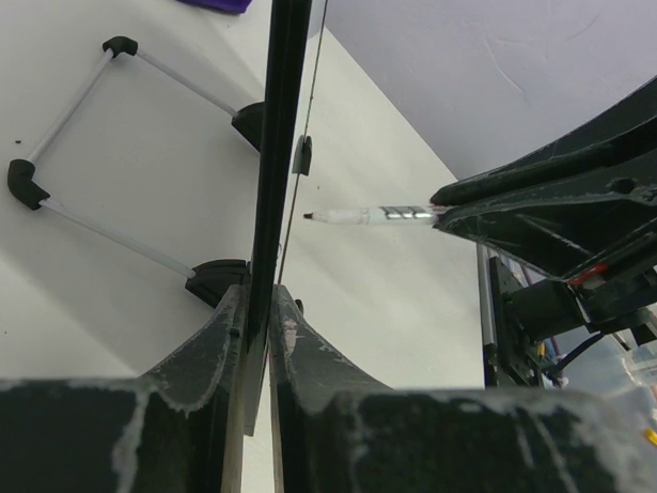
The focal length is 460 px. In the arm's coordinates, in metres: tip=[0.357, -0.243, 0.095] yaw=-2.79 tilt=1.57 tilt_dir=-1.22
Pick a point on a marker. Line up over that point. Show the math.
Marker: pixel (380, 215)
Where the gripper would land: (132, 385)
Offset right in the picture ≈ 0.083 m
Offset up in the picture ≈ 0.083 m
Picture right, in the arm's axes = (cos(yaw), sin(yaw)) = (cos(-2.79), sin(-2.79)) = (-0.939, -0.344)
Picture up, in the arm's axes = (-sin(yaw), cos(yaw)) = (0.344, -0.939)
Move = offset right × picture right + offset up × picture up = 0.083 × (-0.939, -0.344) + 0.083 × (0.344, -0.939) = (-0.049, -0.106) m
Target = tip + move = (0.357, -0.243) + (-0.049, -0.106) = (0.308, -0.349) m
Distance to move = √((-0.049)² + (-0.106)²) = 0.117 m
Lined up already (within 0.02 m)? 0.117 ≥ 0.02, so no
